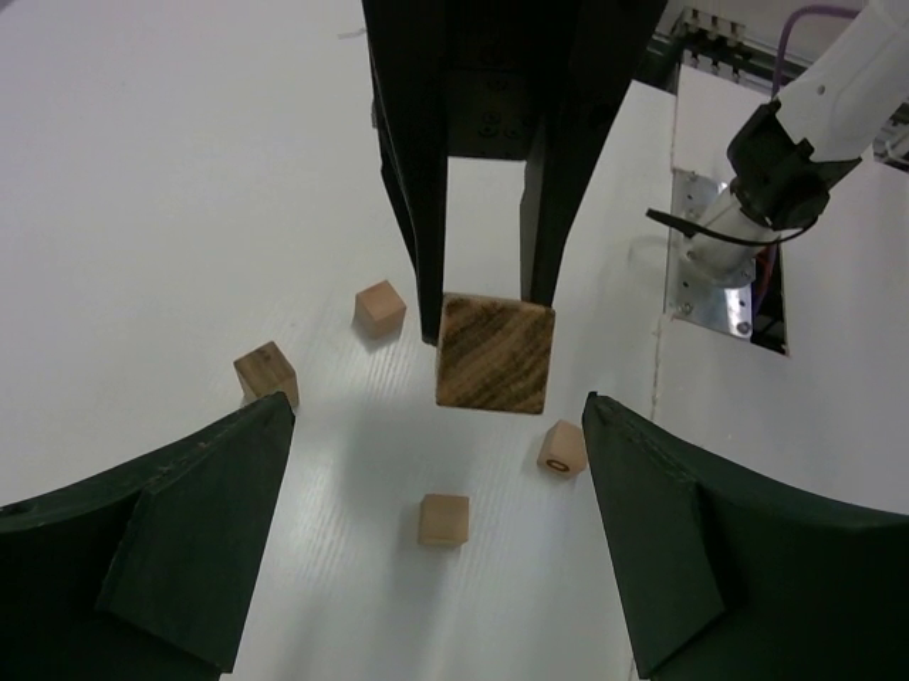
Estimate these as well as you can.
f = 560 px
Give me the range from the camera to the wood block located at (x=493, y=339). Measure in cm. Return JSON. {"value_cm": 15.0}
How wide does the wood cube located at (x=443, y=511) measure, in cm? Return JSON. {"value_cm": 3.2}
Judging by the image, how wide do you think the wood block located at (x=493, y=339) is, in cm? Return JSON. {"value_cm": 3.0}
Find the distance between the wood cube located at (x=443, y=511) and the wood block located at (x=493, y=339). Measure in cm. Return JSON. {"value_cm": 25.3}
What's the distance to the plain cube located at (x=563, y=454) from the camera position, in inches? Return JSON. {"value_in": 16.2}
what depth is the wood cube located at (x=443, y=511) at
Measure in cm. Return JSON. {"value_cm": 37.4}
